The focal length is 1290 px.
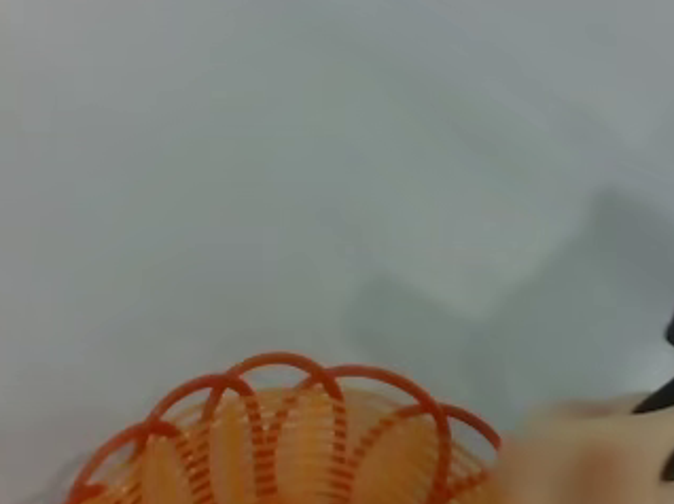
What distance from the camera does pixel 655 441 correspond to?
1.040 feet

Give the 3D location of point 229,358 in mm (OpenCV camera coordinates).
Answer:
(-36, 36, 430)

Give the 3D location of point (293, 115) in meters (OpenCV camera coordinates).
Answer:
(-0.018, -0.058, 0.549)

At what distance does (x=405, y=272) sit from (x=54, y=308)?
156mm

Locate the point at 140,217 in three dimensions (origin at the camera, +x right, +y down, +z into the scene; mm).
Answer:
(-70, -12, 459)

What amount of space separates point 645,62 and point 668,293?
211 millimetres

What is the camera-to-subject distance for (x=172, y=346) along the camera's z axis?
42.2 cm

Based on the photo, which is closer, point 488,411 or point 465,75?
point 488,411

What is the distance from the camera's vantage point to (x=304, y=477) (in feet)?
1.229

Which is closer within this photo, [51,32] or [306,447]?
[306,447]

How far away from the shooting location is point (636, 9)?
80.9 centimetres

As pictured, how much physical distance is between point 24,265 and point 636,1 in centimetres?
51.9

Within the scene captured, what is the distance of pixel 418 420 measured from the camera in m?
0.398

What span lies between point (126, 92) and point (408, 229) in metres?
0.126

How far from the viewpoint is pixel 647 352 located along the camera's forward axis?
55.4 cm

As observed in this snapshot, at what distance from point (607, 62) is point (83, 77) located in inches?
13.62

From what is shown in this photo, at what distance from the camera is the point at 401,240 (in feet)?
1.724

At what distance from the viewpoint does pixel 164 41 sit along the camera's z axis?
0.541 metres

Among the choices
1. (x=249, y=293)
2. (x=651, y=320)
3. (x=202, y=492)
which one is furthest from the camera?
(x=651, y=320)

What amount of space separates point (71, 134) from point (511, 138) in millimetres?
238

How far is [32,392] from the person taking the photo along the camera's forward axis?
381mm

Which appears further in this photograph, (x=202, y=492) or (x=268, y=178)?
(x=268, y=178)

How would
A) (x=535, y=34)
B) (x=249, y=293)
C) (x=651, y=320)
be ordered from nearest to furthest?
(x=249, y=293) → (x=651, y=320) → (x=535, y=34)
